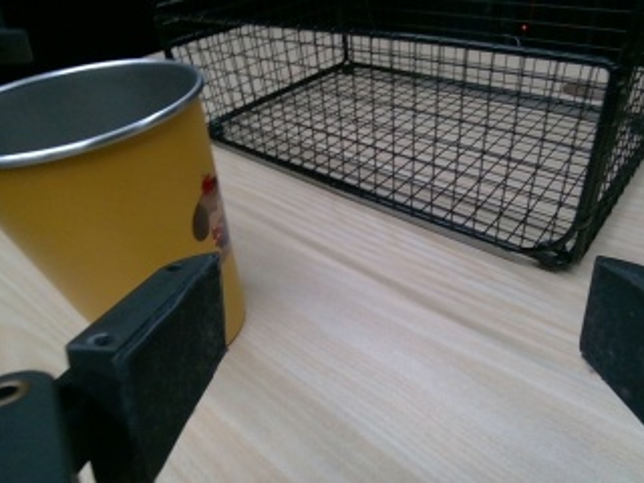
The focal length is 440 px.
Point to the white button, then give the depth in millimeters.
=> Not in view.
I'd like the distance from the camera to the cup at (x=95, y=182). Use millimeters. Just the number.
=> 129
